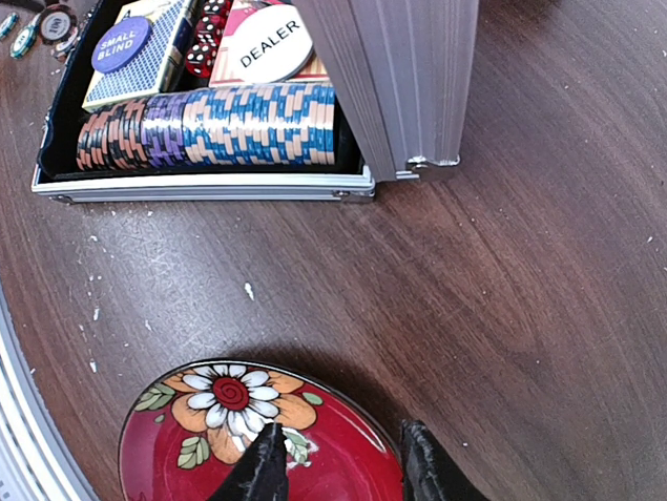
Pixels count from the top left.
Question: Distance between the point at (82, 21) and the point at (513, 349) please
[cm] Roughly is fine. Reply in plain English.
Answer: Roughly 42cm.

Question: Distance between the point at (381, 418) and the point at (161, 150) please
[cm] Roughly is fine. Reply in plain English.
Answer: Roughly 17cm.

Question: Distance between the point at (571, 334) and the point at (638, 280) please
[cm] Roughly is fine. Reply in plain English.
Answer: Roughly 6cm.

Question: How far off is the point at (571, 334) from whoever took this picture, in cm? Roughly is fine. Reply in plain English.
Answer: Looks like 15cm.

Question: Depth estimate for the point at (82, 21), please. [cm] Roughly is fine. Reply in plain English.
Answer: Its depth is about 22cm.

